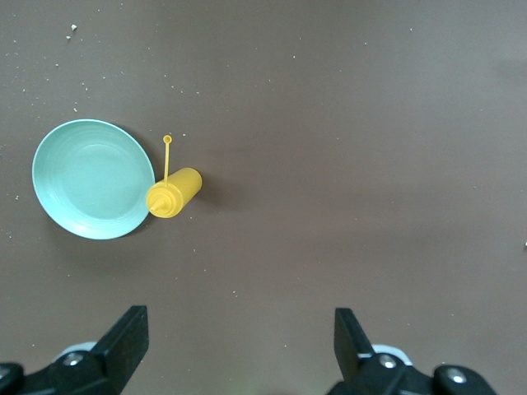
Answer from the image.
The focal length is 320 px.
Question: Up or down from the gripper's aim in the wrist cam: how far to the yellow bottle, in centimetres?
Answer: up: 3.7 cm

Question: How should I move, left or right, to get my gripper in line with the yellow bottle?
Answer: left

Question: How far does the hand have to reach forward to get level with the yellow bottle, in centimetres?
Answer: around 23.7 cm

